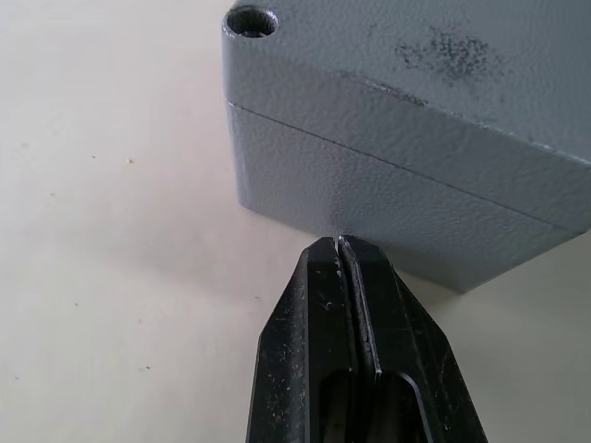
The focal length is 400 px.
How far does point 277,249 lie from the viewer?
109mm

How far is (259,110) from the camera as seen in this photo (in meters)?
0.066

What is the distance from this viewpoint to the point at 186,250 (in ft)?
0.357

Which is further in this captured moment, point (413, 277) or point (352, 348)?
point (413, 277)

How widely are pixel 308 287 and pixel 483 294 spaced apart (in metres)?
0.058

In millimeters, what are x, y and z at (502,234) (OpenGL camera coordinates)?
(39, -2, -74)

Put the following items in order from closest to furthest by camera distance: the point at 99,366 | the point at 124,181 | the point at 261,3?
the point at 261,3
the point at 99,366
the point at 124,181

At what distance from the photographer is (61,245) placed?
0.107 metres

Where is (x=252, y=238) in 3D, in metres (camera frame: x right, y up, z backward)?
(-0.012, -0.005, -0.111)

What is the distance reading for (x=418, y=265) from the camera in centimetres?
9.5

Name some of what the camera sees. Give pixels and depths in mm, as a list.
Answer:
- lid (460, 71): 61 mm

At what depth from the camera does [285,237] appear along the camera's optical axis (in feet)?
0.362

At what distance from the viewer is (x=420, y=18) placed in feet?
0.210

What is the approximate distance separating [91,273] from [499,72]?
10.3cm

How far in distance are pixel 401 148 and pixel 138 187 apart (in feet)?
0.268

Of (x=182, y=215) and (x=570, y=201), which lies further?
(x=182, y=215)

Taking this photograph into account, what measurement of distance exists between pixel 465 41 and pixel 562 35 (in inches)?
0.77

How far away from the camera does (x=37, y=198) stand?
0.113 metres
